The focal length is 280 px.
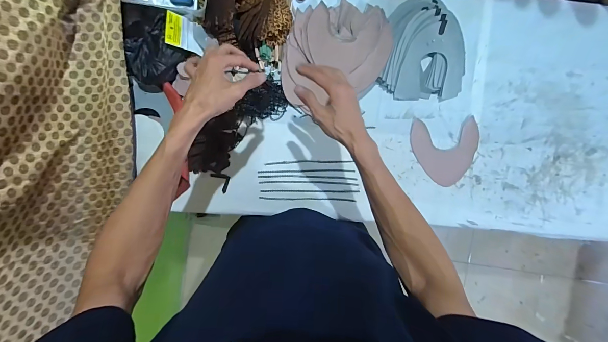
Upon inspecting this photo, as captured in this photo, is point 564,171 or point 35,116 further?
point 564,171

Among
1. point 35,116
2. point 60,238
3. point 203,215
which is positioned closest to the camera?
point 35,116

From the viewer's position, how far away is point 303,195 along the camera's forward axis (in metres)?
0.679

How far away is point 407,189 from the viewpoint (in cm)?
69.9

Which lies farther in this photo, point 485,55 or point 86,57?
point 485,55

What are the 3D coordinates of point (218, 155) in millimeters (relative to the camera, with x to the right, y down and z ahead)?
(-202, -36, 670)

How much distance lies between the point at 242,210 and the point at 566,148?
2.696 feet

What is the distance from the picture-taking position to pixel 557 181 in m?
0.700

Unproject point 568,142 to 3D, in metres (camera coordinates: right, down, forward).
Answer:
(0.662, -0.072, 0.709)

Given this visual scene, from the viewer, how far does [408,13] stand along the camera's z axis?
62.8 cm

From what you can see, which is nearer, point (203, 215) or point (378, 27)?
point (378, 27)

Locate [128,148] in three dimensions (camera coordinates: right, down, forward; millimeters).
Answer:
(-380, -49, 614)

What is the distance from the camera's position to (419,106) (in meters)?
0.687

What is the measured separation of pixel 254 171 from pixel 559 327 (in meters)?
1.956

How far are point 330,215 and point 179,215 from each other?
3.213 feet

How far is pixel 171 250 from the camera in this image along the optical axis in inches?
52.87

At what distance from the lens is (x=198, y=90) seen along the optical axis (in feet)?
1.309

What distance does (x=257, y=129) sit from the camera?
2.234ft

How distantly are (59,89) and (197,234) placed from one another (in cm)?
99.1

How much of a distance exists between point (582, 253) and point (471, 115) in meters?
1.478

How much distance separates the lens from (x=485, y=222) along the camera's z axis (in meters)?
0.695

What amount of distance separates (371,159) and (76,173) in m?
0.623

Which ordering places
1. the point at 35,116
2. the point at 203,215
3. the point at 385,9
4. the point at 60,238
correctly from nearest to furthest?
the point at 35,116 → the point at 60,238 → the point at 385,9 → the point at 203,215
